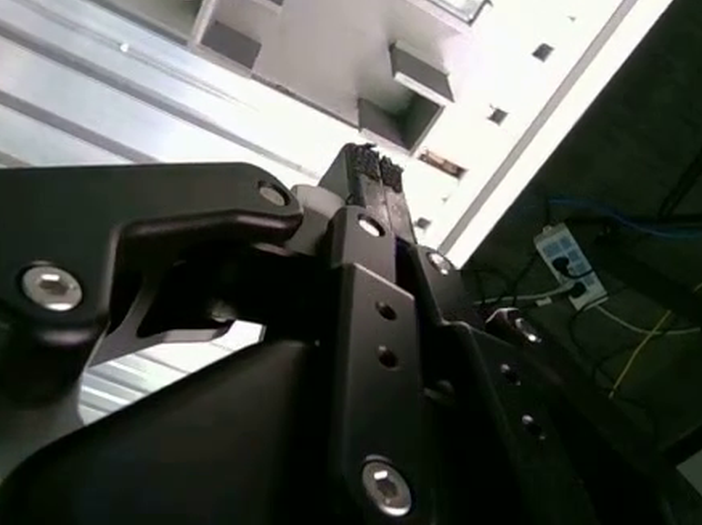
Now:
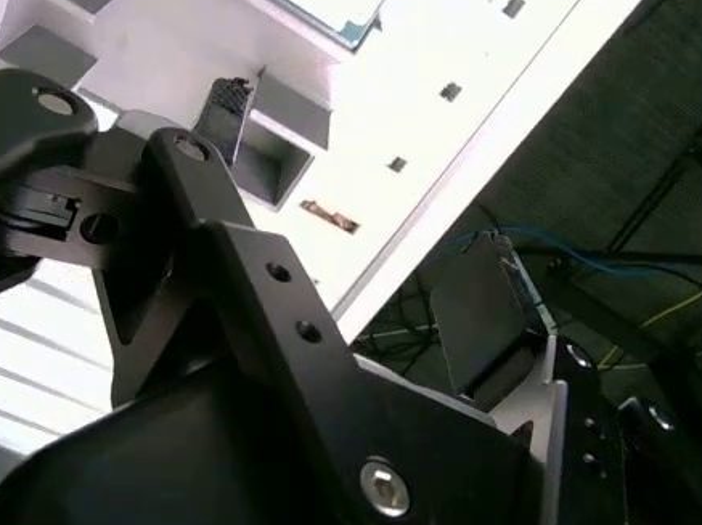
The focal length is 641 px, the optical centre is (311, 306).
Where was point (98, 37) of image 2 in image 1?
[264, 27]
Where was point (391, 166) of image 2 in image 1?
[491, 118]
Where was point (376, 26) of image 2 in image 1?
[488, 3]
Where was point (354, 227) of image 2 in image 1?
[460, 172]
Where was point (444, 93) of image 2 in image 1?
[536, 54]
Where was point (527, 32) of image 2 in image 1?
out of view
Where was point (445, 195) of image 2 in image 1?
[538, 139]
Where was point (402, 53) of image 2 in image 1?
[505, 23]
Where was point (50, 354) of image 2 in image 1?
hidden
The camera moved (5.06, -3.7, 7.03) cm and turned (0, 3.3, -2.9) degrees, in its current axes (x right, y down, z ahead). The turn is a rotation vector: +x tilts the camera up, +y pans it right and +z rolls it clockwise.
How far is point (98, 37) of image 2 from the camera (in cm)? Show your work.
Same point in image 1: (264, 27)
Lens distortion: small
Corrected for the turn = (264, 27) rotated by (0, -3.3, 2.9) degrees = (241, 23)
Disparity in x = 241 - 98 = 143 px
Pixels from centre = 241 - 311 = -70 px
Depth = (focal length * move right - pixels from centre * move ahead) / disparity = (641 * 5.06 - (-70) * 7.03) / 143 = (3243.46 - (-492.1)) / 143 = 3735.56 / 143 = 26.1 cm
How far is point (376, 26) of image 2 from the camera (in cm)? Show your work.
Same point in image 1: (488, 3)
Lens distortion: small
Corrected for the turn = (488, 3) rotated by (0, -3.3, 2.9) degrees = (464, 16)
Disparity in x = 464 - 376 = 88 px
Pixels from centre = 464 - 311 = 153 px
Depth = (focal length * move right - pixels from centre * move ahead) / disparity = (641 * 5.06 - 153 * 7.03) / 88 = (3243.46 - 1075.59) / 88 = 2167.87 / 88 = 24.6 cm
